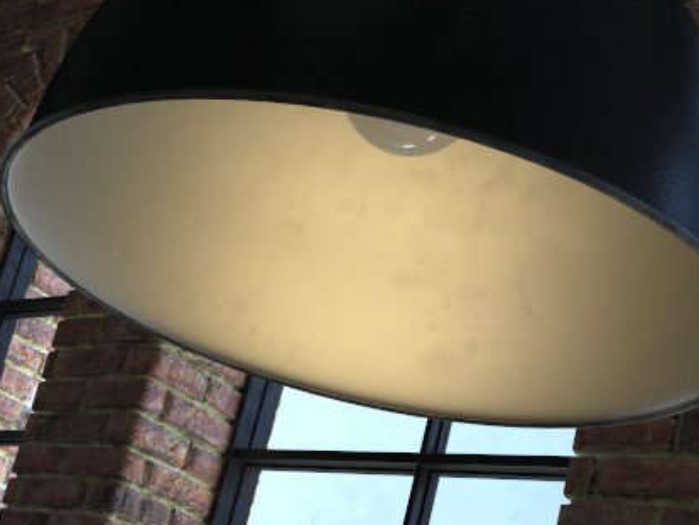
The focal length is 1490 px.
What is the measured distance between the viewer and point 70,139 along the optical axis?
3.69 ft

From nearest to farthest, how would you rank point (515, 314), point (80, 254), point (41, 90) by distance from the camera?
point (80, 254), point (515, 314), point (41, 90)

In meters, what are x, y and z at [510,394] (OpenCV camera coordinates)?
(0.13, 0.11, 1.25)

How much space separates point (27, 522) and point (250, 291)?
1585 millimetres

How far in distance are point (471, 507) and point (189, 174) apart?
138cm

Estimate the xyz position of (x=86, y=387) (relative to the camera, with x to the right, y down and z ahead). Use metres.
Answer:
(-0.50, 0.24, 2.80)

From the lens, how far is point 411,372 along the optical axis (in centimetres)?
129

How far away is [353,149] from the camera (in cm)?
131

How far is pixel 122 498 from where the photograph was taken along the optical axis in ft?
8.62

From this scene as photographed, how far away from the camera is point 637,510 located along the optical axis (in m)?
1.98

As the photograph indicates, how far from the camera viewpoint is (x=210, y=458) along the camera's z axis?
281 centimetres

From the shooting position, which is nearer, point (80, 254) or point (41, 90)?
point (80, 254)

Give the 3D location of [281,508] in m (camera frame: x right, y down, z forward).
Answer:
(-0.13, 0.46, 2.75)

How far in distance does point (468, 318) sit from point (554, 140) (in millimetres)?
473

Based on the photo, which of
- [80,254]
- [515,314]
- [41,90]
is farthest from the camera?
[41,90]

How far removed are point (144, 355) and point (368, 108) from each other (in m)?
1.97

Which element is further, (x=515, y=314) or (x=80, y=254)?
(x=515, y=314)

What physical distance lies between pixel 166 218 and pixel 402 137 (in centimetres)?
26

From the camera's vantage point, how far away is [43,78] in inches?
133

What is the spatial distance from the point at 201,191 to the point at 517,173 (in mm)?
265

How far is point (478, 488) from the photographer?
98.9 inches

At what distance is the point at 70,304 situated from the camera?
2940mm
